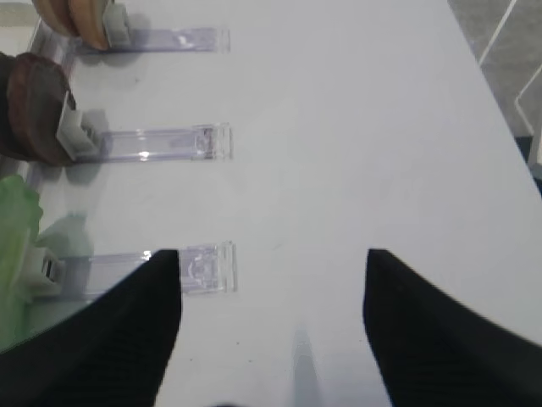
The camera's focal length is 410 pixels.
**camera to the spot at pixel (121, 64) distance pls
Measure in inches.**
17.4

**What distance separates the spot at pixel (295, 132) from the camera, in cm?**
39.9

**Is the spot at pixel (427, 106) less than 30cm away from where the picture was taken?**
nope

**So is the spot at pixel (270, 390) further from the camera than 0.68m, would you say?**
nope

